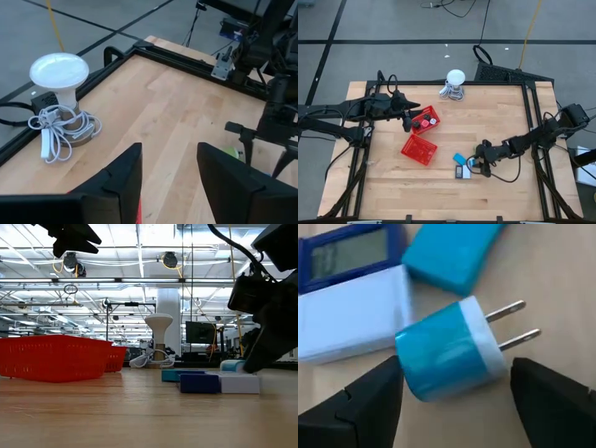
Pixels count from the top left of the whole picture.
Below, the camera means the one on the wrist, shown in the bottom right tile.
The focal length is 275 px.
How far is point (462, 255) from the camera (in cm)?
12.2
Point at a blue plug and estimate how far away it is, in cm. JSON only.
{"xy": [449, 352], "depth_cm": 9.5}
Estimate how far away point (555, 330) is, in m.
0.115
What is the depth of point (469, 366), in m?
0.095
